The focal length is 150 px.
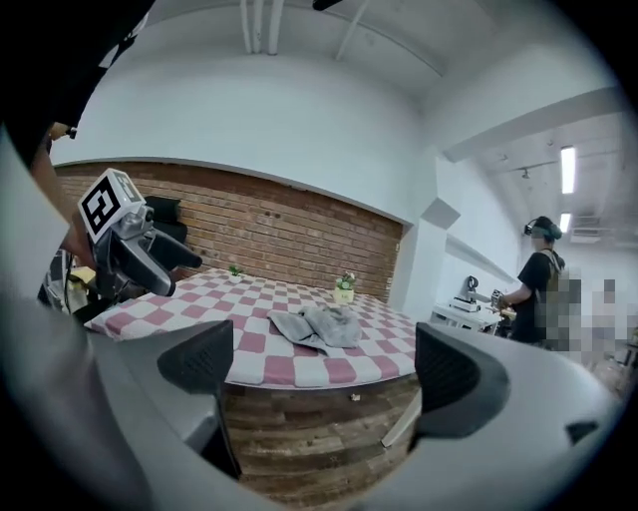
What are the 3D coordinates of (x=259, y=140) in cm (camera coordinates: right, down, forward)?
(-40.0, -73.7, 82.9)

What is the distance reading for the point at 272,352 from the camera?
12.11 inches

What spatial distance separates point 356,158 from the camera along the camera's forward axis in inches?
39.56

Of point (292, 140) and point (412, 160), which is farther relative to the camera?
point (412, 160)

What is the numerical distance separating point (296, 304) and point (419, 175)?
1441 mm

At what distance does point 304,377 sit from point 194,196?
1.231 m

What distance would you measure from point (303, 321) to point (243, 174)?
104.0 centimetres

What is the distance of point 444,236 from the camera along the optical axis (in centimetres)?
117.1

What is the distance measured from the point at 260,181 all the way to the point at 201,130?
0.594 m

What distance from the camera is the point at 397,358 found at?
358 millimetres

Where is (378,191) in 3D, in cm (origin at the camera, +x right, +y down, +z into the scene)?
(44.4, -45.6, 105.7)

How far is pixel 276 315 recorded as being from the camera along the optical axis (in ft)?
1.384

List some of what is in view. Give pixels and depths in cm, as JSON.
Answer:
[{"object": "towel", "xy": [316, 325], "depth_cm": 40.0}]

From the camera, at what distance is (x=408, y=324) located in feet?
2.102

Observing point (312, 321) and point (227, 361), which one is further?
point (312, 321)

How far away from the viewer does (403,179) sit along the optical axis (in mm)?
1122

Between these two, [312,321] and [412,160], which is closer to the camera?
[312,321]

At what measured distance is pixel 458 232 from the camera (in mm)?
1312
